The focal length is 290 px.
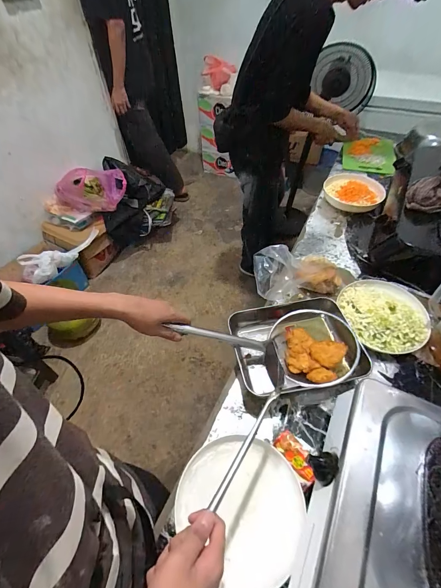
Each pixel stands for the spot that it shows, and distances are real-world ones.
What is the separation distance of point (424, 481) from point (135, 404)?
1.29 metres

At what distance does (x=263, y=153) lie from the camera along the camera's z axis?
4.396ft

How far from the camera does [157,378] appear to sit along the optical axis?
4.913 ft

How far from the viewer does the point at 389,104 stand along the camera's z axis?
4.505 ft

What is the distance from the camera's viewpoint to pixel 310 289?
710 mm

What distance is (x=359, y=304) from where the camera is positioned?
0.67 m

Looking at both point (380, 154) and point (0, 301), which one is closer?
point (0, 301)

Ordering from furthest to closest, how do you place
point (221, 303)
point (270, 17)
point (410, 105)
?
point (221, 303) → point (410, 105) → point (270, 17)

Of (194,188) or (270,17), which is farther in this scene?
(194,188)

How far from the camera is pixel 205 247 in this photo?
84.75 inches

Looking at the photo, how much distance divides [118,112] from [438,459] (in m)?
2.56

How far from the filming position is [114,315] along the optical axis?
45.9cm

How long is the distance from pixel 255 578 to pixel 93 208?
72.66 inches

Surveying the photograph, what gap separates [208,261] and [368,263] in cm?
136.2

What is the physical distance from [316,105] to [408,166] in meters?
0.47

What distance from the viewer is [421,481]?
0.38m

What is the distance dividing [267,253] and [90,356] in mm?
1353

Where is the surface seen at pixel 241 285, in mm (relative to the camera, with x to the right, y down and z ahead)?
(138, -59, 1912)

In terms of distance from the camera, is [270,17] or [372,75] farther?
[372,75]

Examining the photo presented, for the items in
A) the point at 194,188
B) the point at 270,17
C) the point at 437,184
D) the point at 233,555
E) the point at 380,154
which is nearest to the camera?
the point at 233,555

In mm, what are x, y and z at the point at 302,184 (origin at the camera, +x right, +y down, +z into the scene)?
(692, -933, 2404)

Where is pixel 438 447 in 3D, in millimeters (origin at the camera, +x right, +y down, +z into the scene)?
(291, 204, 392)

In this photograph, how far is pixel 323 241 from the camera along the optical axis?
2.785 feet
